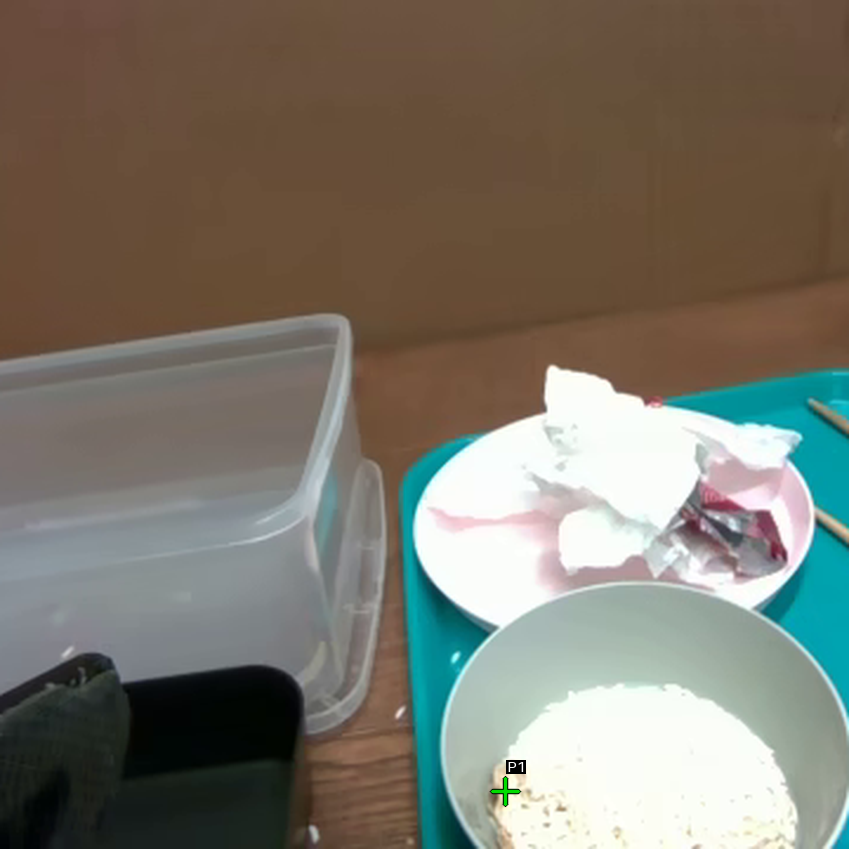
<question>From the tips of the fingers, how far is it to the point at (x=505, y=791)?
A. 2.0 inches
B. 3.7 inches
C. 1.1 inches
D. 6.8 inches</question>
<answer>D</answer>
